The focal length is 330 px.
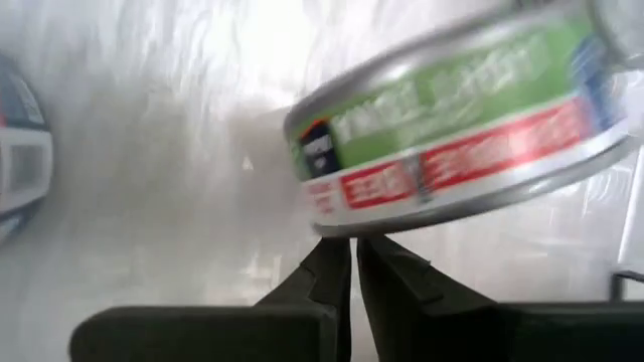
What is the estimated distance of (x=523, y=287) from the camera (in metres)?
0.19

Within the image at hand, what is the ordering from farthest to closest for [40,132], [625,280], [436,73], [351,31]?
[625,280]
[351,31]
[40,132]
[436,73]

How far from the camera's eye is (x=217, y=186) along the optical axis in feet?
0.40

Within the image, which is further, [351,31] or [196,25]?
[351,31]

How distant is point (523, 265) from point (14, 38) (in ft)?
0.80

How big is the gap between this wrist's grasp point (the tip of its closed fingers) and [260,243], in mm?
43

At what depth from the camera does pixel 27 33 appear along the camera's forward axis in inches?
3.85

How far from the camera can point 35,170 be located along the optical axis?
3.31 inches

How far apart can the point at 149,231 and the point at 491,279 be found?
6.72 inches

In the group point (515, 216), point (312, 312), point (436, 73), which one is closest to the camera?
point (312, 312)

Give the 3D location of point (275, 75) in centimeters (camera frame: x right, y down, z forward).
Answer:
(-2.0, -4.1, 12.6)

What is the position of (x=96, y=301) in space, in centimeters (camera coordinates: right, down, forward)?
(-7.9, 4.1, 11.1)

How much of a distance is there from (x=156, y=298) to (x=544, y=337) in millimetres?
122

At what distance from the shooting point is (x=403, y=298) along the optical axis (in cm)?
6.2

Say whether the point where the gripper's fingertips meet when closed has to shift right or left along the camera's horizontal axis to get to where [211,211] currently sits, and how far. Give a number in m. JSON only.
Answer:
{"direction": "left", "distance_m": 0.053}

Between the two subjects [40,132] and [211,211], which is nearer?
[40,132]

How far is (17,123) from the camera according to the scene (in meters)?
0.08

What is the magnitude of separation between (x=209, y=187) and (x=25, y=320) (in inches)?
2.79

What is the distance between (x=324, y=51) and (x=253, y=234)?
0.08 m

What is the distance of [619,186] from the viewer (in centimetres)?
21.3

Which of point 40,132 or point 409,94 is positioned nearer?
point 409,94

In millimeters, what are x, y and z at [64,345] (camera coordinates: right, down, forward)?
(-88, 55, 109)

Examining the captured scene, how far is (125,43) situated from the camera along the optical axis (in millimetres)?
107

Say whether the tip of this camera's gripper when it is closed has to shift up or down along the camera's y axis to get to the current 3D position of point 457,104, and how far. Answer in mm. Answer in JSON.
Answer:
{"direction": "up", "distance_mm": 33}

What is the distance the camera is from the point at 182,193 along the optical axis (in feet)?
0.39

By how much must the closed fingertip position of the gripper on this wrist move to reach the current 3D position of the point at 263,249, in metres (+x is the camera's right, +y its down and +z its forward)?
(-0.036, 0.008, 0.021)
